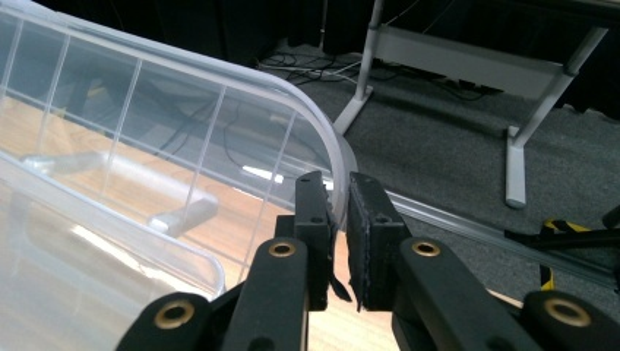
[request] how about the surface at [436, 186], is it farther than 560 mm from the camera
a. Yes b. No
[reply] a. Yes
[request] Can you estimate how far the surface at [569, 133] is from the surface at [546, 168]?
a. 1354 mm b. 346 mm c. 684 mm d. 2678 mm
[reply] b. 346 mm
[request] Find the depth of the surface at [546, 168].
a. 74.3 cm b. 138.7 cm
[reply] b. 138.7 cm
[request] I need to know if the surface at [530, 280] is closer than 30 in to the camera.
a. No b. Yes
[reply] a. No
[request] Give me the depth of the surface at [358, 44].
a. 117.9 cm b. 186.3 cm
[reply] b. 186.3 cm
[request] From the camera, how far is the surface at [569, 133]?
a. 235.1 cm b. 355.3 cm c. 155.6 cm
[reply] c. 155.6 cm
